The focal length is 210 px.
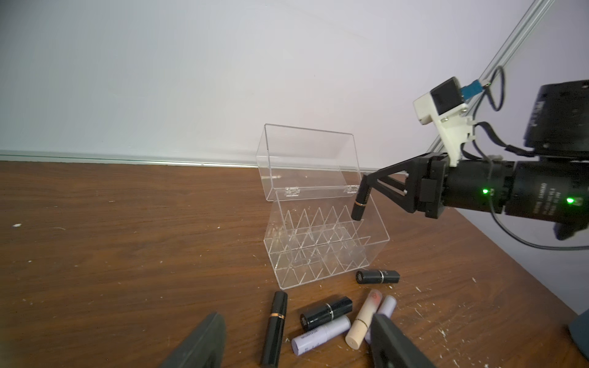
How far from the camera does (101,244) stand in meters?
0.27

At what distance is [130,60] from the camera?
335 millimetres

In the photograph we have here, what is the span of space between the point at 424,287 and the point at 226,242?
35.8 cm

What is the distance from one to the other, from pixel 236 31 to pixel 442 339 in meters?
0.57

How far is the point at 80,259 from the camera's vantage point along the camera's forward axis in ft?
0.83

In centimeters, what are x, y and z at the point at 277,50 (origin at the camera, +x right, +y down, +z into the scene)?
(-3.4, -26.7, 39.6)

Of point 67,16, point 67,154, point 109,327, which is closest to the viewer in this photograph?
point 109,327

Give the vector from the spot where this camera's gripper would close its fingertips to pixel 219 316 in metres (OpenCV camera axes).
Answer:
(-0.033, -0.004, -0.007)

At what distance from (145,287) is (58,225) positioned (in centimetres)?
15.1

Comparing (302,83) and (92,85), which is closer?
(92,85)

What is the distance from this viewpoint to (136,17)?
1.005 ft

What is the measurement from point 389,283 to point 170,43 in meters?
0.52

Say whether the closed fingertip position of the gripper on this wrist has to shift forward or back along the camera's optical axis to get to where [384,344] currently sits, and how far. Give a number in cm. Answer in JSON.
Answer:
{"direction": "back", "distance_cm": 1.9}

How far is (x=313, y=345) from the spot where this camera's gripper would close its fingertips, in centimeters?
18.7

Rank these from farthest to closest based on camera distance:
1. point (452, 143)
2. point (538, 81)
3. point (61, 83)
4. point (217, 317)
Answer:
point (538, 81) > point (61, 83) > point (452, 143) > point (217, 317)

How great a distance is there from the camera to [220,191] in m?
0.41

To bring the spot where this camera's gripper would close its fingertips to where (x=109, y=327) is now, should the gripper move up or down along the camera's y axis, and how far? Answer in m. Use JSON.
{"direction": "down", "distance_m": 0.074}

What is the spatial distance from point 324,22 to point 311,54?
0.05 m

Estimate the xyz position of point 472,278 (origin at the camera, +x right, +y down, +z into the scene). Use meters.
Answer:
(0.373, 0.153, 0.432)

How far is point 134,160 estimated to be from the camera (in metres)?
0.40

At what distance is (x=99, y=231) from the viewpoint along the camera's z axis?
28.4cm

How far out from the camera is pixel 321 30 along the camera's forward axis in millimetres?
397

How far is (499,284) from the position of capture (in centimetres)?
44.4

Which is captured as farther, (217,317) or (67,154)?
(67,154)

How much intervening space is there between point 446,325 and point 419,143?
21.88 inches

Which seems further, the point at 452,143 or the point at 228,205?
the point at 228,205

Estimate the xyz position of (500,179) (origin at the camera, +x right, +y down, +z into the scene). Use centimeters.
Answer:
(21.7, -2.0, 21.8)
